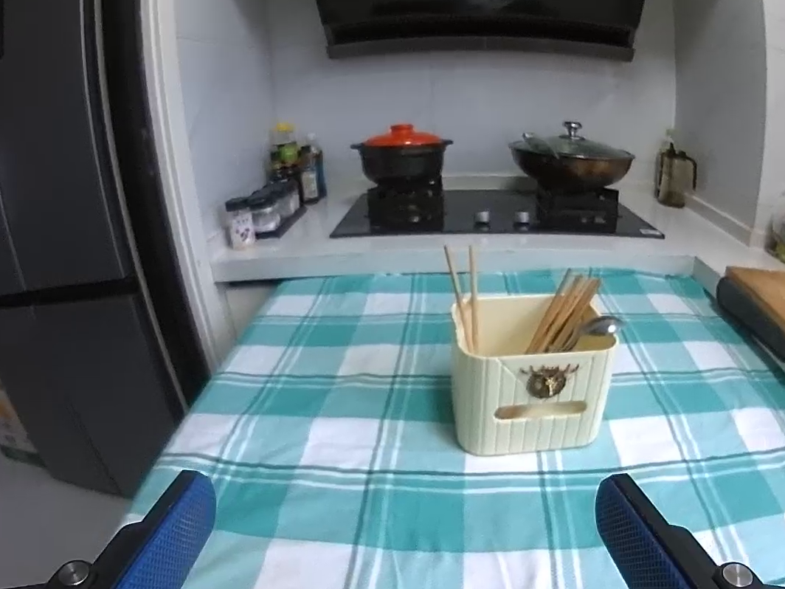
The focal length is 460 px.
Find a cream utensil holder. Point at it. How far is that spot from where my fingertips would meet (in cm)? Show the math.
Where the fingertips would meet: pixel (401, 464), depth ~ 13.1 cm
Cream utensil holder: pixel (515, 402), depth ~ 42.8 cm
Ahead = object depth - fingertip depth = 42.8 - 13.1 = 29.7 cm
Right of the fingertips ~ 10.9 cm
Down from the fingertips ~ 2.0 cm
Straight-line distance = sqrt(ahead**2 + right**2 + down**2) = sqrt(29.7**2 + 10.9**2 + 2.0**2) = 31.7 cm
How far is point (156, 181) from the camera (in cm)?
74.5
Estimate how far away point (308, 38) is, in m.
1.12
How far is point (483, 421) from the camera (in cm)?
44.2
